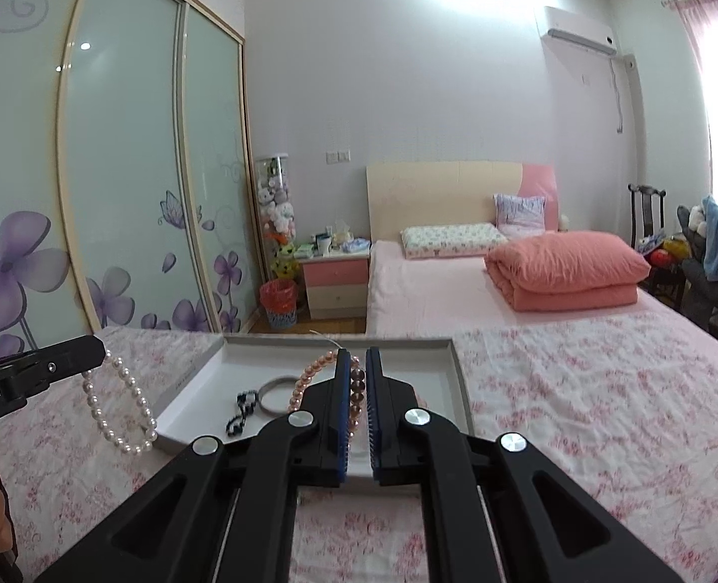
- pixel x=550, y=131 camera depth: 1.88 m.
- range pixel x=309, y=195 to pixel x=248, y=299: 0.89 m.
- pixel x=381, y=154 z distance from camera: 2.09 m.
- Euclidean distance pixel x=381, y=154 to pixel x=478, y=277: 1.19 m.
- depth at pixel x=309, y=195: 2.23 m.
